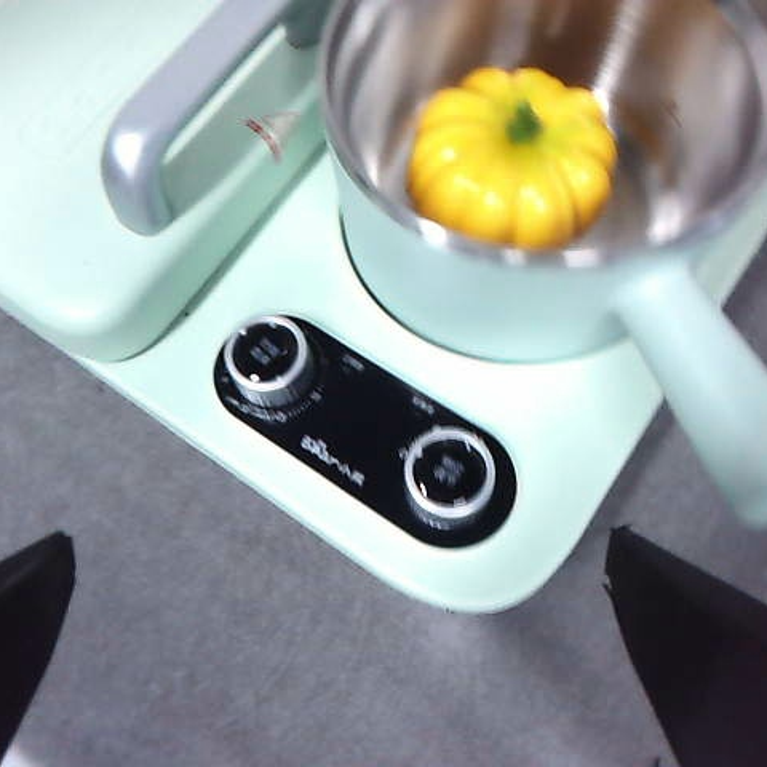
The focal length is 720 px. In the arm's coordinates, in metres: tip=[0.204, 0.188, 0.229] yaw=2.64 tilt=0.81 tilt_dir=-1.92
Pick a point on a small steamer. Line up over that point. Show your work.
Small steamer: at (486, 296)
Spot straight below the gripper: (411, 649)
Error right in the image ~ 0.035 m
Error up in the image ~ 0.102 m
Image right, in the arm's axes = (cos(yaw), sin(yaw)) = (cos(2.64), sin(2.64)) = (-0.877, 0.481)
Image up, in the arm's axes = (-sin(yaw), cos(yaw)) = (-0.481, -0.877)
Move = error right * image right + error up * image up = 0.035 * (-0.877, 0.481) + 0.102 * (-0.481, -0.877) = (-0.080, -0.073) m
Goal = tip + move = (0.204, 0.188) + (-0.080, -0.073) = (0.124, 0.115) m
Length of the move = sqrt((-0.080)**2 + (-0.073)**2) = 0.108 m
Lined up before moving (within 0.02 m)? 0.108 >= 0.02, so no
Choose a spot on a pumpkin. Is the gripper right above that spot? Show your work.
Pumpkin: at (513, 155)
Spot straight below the gripper: (411, 649)
Error right in the image ~ 0.049 m
Error up in the image ~ 0.160 m
Image right, in the arm's axes = (cos(yaw), sin(yaw)) = (cos(2.64), sin(2.64)) = (-0.877, 0.481)
Image up, in the arm's axes = (-sin(yaw), cos(yaw)) = (-0.481, -0.877)
Move = error right * image right + error up * image up = 0.049 * (-0.877, 0.481) + 0.160 * (-0.481, -0.877) = (-0.120, -0.117) m
Goal = tip + move = (0.204, 0.188) + (-0.120, -0.117) = (0.084, 0.071) m
Length of the move = sqrt((-0.120)**2 + (-0.117)**2) = 0.168 m
Lined up (within 0.02 m)? 0.168 >= 0.02, so no
